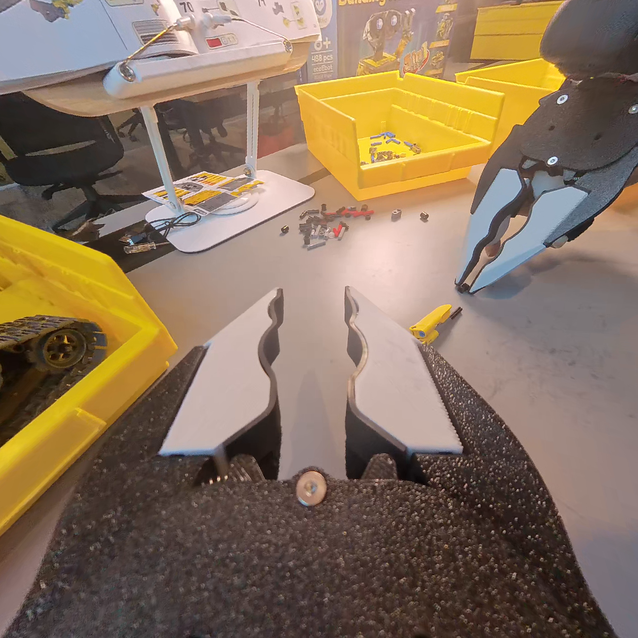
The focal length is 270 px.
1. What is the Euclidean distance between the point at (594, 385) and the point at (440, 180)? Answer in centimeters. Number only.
34.1
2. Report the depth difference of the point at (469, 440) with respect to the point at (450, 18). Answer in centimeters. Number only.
-45.4
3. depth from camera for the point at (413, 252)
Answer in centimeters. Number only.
30.7
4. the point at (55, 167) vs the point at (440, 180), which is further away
point at (55, 167)
